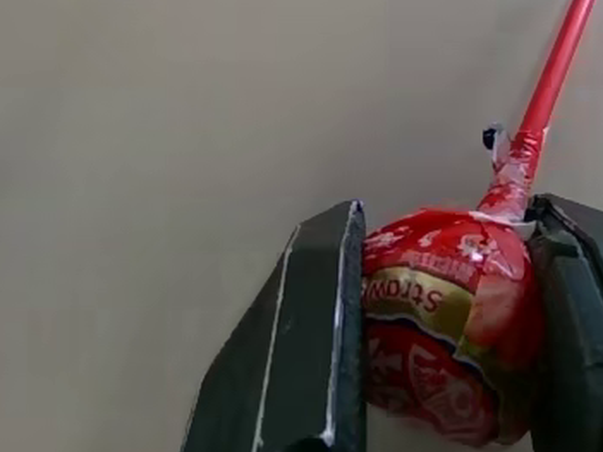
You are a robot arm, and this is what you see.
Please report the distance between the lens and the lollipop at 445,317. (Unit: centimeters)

7.6 cm

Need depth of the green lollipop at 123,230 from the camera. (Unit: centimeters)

green lollipop not visible

